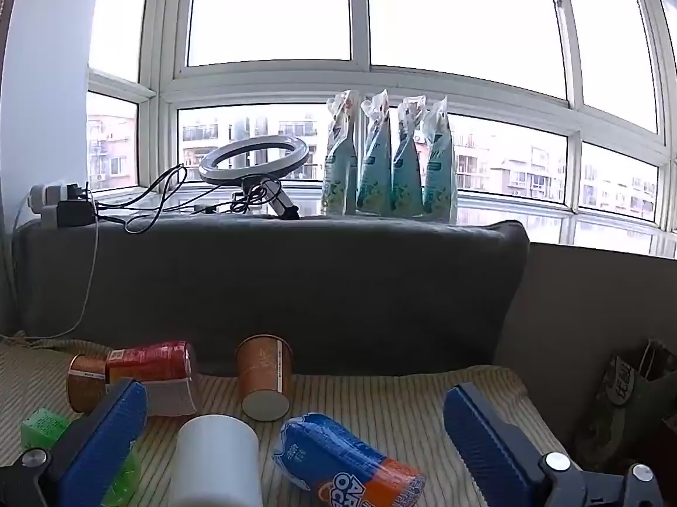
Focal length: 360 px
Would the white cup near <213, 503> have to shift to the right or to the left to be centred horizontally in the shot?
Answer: right
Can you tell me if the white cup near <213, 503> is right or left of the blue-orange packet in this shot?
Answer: left
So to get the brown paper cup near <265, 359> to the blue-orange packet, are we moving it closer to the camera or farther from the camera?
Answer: closer
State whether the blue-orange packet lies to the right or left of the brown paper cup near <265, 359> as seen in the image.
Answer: right
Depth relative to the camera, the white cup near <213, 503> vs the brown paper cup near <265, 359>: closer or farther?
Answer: closer
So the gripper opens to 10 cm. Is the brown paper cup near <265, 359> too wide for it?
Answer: no
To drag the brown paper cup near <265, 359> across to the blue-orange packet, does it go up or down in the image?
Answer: down
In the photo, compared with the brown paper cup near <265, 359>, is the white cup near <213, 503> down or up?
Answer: down
